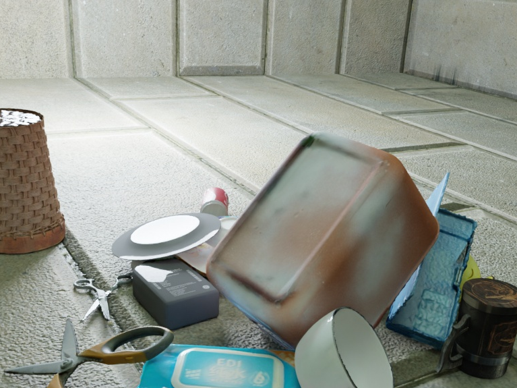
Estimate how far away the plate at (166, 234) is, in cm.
100.0
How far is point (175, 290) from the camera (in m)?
0.890
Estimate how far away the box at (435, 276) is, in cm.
87.7
